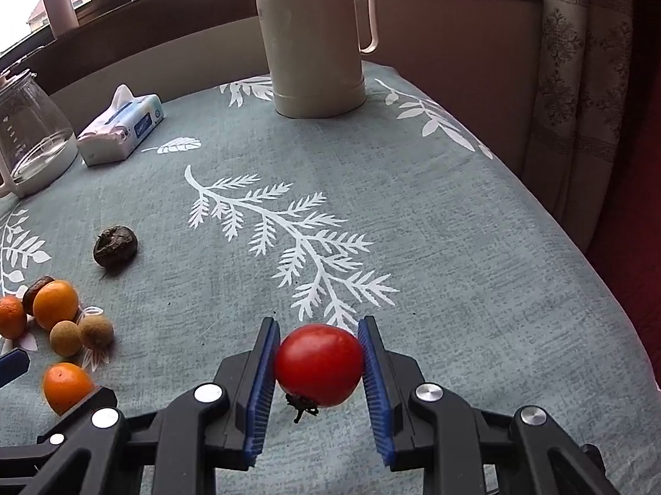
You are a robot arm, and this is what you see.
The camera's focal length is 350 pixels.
camera to the tomato distance pls
about 9.8 cm
Not the length, the width: how wide is the tomato?
about 2.7 cm
